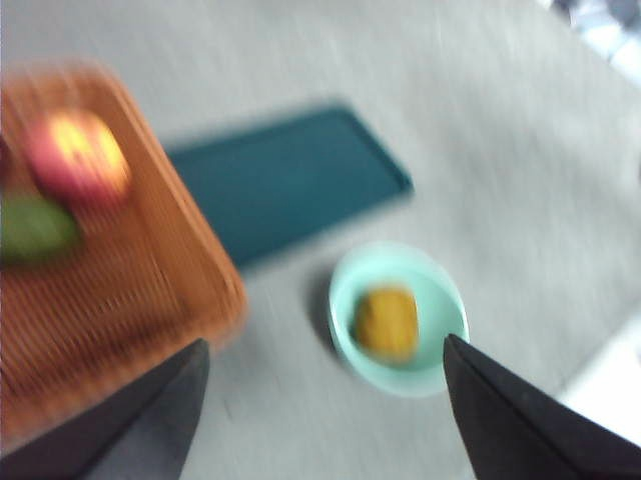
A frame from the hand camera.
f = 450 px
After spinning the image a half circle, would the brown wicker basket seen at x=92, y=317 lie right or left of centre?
right
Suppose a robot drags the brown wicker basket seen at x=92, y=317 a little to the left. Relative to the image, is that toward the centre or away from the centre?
away from the centre
